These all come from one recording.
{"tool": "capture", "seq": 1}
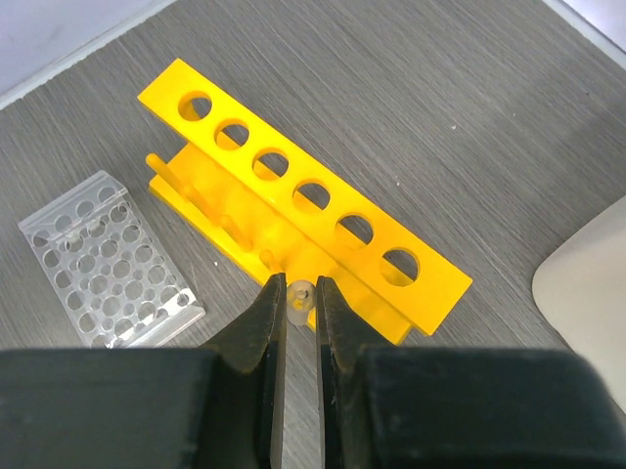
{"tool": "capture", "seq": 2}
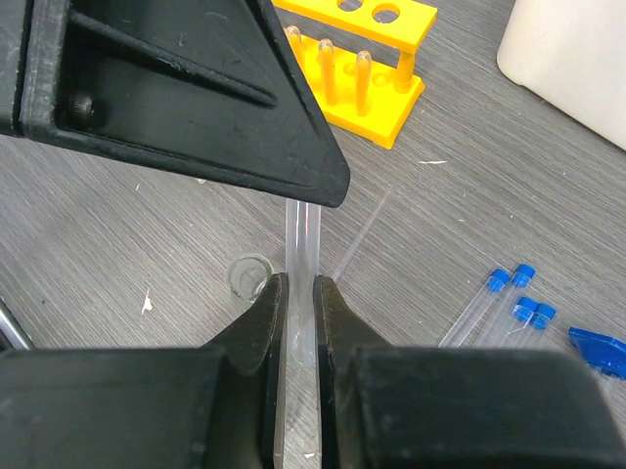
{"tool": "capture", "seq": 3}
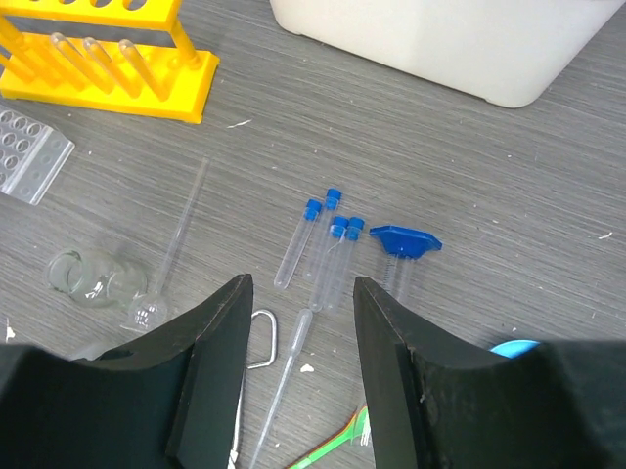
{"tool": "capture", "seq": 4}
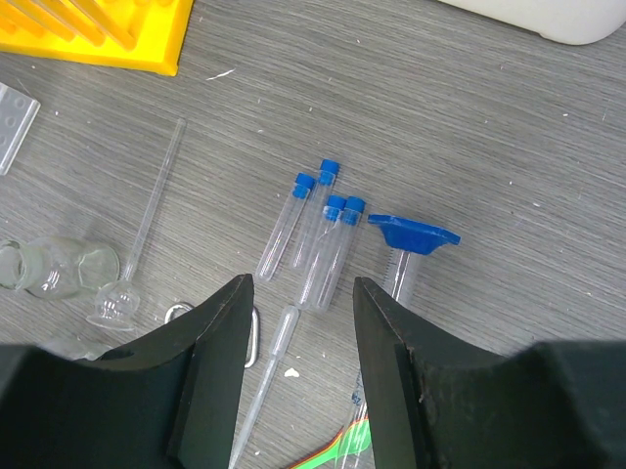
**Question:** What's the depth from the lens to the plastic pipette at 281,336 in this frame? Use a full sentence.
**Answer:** The camera sees the plastic pipette at 281,336 at a depth of 0.278 m.

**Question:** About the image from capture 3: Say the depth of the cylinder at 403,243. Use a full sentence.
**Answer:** In camera coordinates, the cylinder at 403,243 has a depth of 0.293 m.

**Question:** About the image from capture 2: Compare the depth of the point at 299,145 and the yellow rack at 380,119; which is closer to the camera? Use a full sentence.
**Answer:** The point at 299,145 and the yellow rack at 380,119 differ in depth, and the closer of them is the point at 299,145.

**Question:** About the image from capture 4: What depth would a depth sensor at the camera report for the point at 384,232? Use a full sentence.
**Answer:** The image puts the point at 384,232 at a depth of 0.237 m.

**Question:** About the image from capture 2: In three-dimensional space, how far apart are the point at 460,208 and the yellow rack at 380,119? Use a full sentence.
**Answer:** Measured in 3D, the distance from the point at 460,208 to the yellow rack at 380,119 is 0.110 m.

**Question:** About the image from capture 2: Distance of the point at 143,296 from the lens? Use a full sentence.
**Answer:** The z-distance from the camera to the point at 143,296 is 0.352 m.

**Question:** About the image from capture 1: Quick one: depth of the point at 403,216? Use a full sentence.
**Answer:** In camera coordinates, the point at 403,216 has a depth of 0.310 m.

